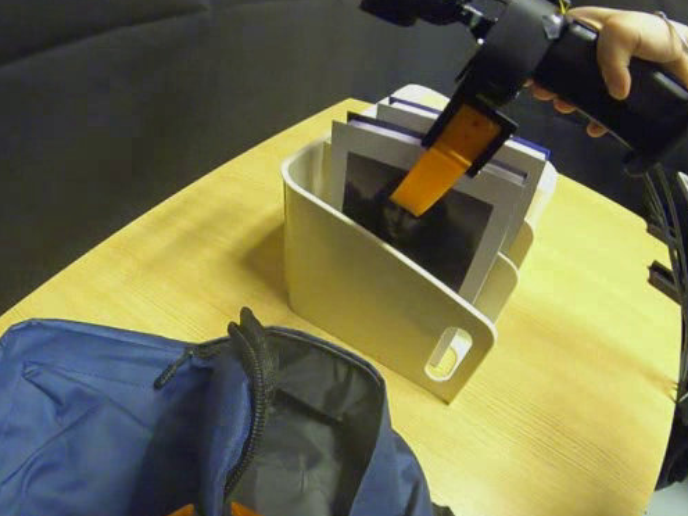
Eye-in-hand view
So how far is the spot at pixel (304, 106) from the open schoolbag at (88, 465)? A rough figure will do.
71 centimetres
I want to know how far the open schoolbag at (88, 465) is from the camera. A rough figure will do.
23 centimetres
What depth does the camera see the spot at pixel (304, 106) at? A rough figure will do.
75 centimetres
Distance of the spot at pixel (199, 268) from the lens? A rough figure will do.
48 centimetres
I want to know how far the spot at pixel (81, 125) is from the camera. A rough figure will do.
36 centimetres
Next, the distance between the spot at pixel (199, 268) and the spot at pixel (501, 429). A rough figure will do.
38 centimetres
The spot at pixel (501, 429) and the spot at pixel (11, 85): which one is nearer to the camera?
the spot at pixel (11, 85)
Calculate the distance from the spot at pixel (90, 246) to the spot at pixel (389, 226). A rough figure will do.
34 centimetres
